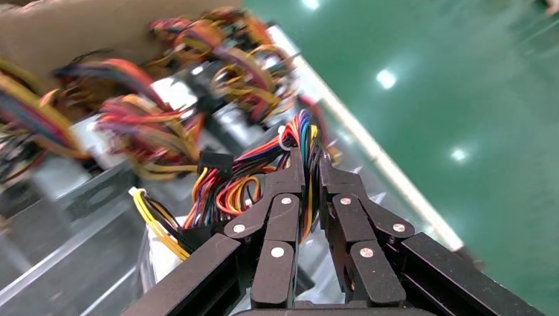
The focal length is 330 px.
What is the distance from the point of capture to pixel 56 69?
375mm

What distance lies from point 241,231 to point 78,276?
407 millimetres

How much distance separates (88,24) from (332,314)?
0.427 m

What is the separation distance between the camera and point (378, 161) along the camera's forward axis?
0.629 m

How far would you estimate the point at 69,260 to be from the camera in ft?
1.343

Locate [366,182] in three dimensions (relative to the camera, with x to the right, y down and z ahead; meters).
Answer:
(0.169, 0.048, 0.628)

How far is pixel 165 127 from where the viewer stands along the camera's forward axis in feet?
1.118

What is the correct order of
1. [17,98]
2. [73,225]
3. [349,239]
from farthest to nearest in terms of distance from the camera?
[73,225]
[17,98]
[349,239]

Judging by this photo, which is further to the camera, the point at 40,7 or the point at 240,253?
the point at 40,7

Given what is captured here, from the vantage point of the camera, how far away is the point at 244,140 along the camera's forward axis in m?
0.417

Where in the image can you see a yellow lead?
(153,224)

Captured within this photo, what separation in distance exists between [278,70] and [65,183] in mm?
259

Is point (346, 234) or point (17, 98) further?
point (17, 98)

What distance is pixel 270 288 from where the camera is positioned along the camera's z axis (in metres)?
0.078

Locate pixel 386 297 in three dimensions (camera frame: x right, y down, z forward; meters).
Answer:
(0.025, 0.032, 0.073)

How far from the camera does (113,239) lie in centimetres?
43.3

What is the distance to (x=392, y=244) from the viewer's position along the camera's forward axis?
0.096 metres

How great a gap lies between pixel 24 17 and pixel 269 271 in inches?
15.37
